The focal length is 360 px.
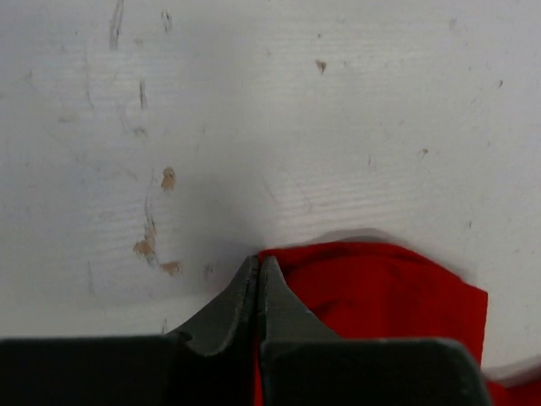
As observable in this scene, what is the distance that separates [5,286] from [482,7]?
212mm

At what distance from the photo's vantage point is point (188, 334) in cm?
7.3

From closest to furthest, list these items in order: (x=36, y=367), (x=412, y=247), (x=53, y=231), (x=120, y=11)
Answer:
(x=36, y=367), (x=120, y=11), (x=53, y=231), (x=412, y=247)

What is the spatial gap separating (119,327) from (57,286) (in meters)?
0.03

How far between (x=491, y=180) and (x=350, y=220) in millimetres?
67

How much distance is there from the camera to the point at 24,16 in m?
0.11

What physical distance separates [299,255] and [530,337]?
151mm

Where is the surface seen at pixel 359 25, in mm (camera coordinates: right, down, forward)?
(32, -64, 126)

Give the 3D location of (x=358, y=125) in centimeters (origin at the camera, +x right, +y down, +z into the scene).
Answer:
(3.4, -3.0, 13.8)

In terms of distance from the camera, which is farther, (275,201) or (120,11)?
(275,201)

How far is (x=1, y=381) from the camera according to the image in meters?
0.03

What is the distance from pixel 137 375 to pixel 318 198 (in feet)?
0.40

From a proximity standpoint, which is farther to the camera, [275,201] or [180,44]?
[275,201]

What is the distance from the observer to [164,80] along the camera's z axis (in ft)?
0.40

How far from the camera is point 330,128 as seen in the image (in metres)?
0.14

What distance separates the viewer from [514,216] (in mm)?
164

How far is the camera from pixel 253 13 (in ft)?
0.39

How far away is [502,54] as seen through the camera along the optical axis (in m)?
0.14

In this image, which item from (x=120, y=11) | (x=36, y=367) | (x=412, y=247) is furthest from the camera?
(x=412, y=247)

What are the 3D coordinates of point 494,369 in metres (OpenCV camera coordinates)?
(0.130, 0.096, 0.200)

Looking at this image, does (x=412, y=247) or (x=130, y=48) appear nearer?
(x=130, y=48)

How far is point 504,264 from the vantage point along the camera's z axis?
17.4 cm
